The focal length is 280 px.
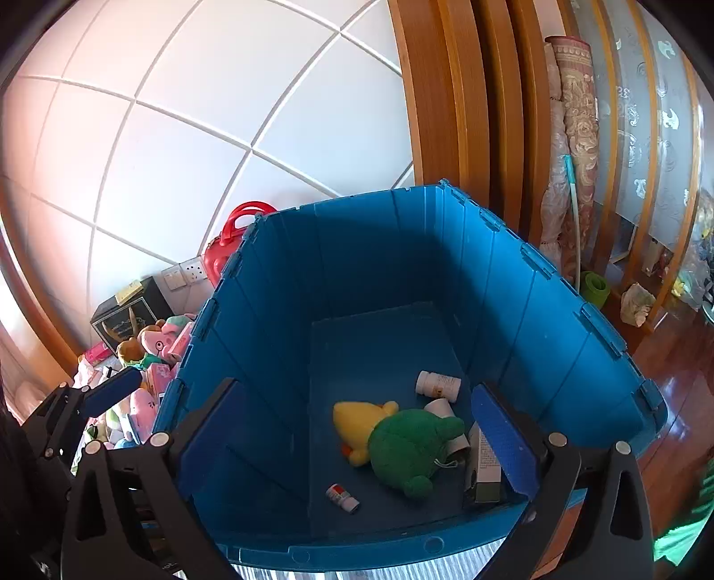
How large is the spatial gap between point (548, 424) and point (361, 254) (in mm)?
486

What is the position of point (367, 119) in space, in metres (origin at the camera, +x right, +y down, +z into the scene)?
(0.031, -0.505, 0.639)

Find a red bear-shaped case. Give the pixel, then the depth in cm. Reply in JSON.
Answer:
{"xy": [228, 241], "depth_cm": 61.8}

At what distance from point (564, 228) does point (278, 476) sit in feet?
3.93

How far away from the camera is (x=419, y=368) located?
53.1cm

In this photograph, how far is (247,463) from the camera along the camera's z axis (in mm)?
247

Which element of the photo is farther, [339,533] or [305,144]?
[305,144]

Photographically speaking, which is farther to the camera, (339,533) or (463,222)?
(463,222)

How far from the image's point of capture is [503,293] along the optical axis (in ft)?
1.11

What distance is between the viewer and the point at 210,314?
27.6 centimetres

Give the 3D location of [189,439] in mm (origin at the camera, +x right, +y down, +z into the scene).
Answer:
(-52, 43, 66)

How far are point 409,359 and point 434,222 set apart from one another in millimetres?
297

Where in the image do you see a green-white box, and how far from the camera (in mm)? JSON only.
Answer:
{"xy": [484, 469], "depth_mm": 289}

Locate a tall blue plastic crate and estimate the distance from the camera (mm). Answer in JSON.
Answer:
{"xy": [558, 321], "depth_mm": 226}

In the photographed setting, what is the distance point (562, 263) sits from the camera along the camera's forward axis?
3.018 feet

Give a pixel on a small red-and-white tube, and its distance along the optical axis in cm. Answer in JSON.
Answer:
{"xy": [342, 498], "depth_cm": 34.0}

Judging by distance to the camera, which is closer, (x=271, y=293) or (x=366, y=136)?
(x=271, y=293)

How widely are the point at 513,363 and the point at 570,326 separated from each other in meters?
0.13

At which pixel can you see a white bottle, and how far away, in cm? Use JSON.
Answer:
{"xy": [438, 385], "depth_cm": 45.2}

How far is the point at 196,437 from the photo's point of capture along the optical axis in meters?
0.07

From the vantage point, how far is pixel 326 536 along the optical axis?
0.30 metres

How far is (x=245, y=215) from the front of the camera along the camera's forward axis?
2.148 ft
